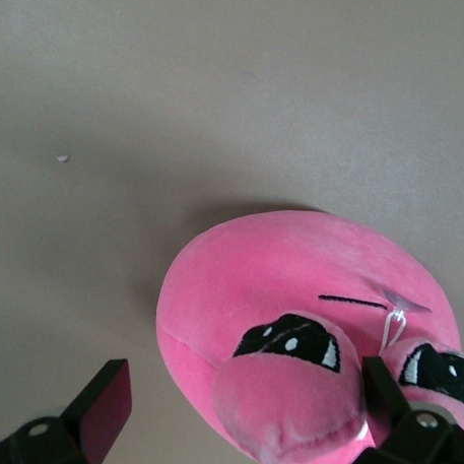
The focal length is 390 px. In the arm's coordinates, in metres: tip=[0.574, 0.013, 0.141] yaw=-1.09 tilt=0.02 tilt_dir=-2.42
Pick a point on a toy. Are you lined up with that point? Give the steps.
Toy: at (277, 301)
Going straight down, the gripper lands at: (246, 364)
Gap right in the image ≈ 0.014 m
Gap up in the image ≈ 0.020 m
Image right, in the arm's axes = (cos(yaw), sin(yaw)) = (cos(-1.09), sin(-1.09)) = (0.462, -0.887)
Image up, in the arm's axes = (-sin(yaw), cos(yaw)) = (0.887, 0.462)
Move = gap right × image right + gap up × image up = 0.014 × (0.462, -0.887) + 0.020 × (0.887, 0.462) = (0.024, -0.003) m
New position = tip + move = (0.574, 0.013) + (0.024, -0.003) = (0.598, 0.010) m
Distance to move = √(0.024² + (-0.003)²) = 0.024 m
Lined up (within 0.02 m)? 0.024 ≥ 0.02, so no
